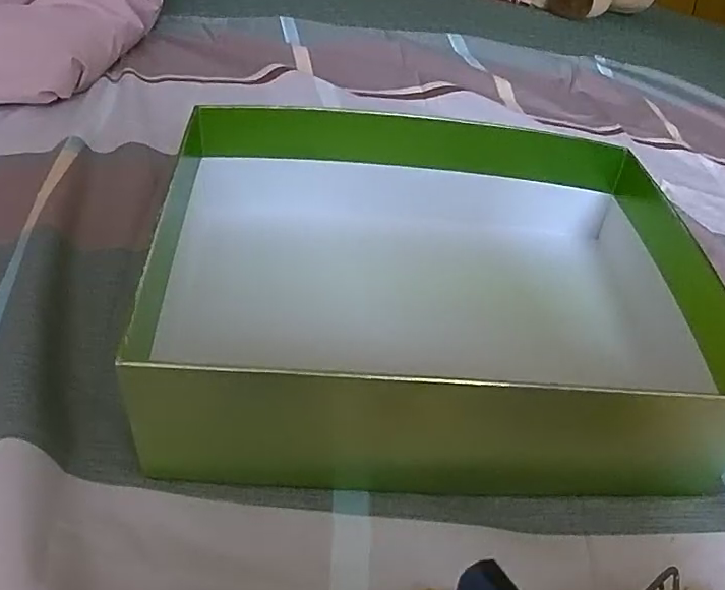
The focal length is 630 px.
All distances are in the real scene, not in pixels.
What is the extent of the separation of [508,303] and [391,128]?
0.119 m

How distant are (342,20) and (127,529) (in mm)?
684

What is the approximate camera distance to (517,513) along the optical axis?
10.00 inches

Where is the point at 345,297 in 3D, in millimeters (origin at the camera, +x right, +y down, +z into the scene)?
(-9, 1, 340)

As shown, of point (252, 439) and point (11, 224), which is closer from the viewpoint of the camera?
point (252, 439)

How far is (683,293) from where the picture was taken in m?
0.315

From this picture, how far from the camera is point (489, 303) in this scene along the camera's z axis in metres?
0.353

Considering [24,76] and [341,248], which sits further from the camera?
[24,76]

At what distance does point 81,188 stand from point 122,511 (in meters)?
0.250

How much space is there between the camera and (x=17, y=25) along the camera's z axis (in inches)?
18.51

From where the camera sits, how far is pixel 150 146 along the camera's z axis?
1.471ft

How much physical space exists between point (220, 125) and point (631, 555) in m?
0.312

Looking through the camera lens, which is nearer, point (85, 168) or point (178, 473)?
point (178, 473)

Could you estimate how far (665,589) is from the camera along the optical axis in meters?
0.228

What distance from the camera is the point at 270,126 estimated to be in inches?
14.05

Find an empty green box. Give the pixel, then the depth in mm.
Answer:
(435,445), 231 mm

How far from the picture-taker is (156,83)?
546 millimetres

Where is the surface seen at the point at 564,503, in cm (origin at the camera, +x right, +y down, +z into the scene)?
(9.5, 8.8, 26.1)
